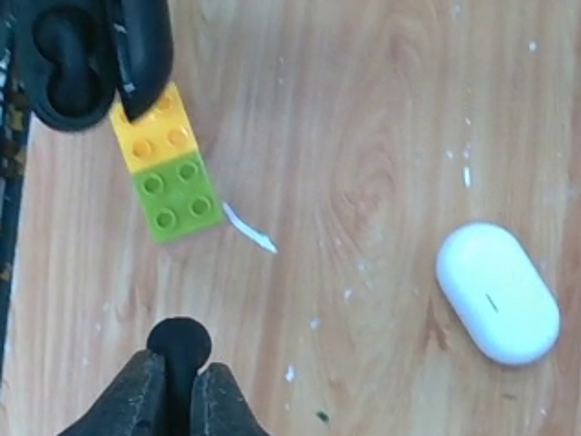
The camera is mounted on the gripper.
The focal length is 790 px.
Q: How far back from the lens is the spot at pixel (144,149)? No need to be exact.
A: around 34 cm
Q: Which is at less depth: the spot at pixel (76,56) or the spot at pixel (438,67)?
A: the spot at pixel (76,56)
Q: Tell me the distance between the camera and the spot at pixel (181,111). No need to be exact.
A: around 34 cm
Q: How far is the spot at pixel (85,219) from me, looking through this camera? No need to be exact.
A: around 37 cm
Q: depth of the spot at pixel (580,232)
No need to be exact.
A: around 39 cm
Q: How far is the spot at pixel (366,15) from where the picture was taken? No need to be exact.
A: around 39 cm
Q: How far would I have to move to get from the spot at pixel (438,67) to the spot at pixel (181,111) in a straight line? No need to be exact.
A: around 13 cm
